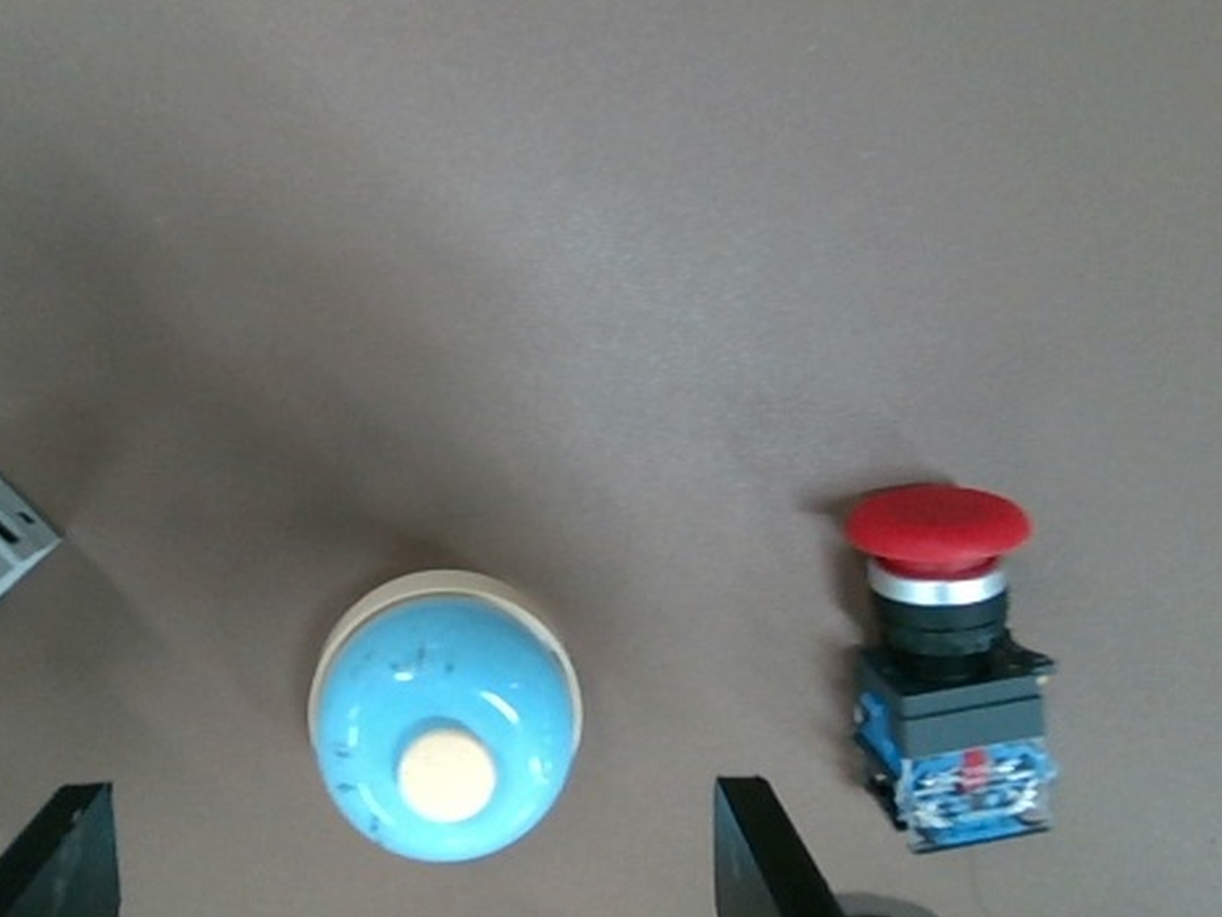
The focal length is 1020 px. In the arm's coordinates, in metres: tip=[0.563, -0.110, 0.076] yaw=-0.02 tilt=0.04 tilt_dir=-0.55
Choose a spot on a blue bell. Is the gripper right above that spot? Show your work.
Blue bell: pixel (445, 713)
Where the gripper would land: (420, 681)
Gap right in the image ≈ 0.005 m
Gap up in the image ≈ -0.007 m
Image right, in the arm's axes = (cos(yaw), sin(yaw)) = (cos(-0.02), sin(-0.02)) = (1.000, -0.020)
Image up, in the arm's axes = (-sin(yaw), cos(yaw)) = (0.020, 1.000)
Move = gap right · image right + gap up · image up = 0.005 · (1.000, -0.020) + (-0.007) · (0.020, 1.000) = (0.005, -0.007) m
Goal = tip + move = (0.563, -0.110) + (0.005, -0.007) = (0.568, -0.117) m
Distance to move = √(0.005² + (-0.007)²) = 0.009 m
Lined up (within 0.02 m)? 0.009 < 0.02, so yes
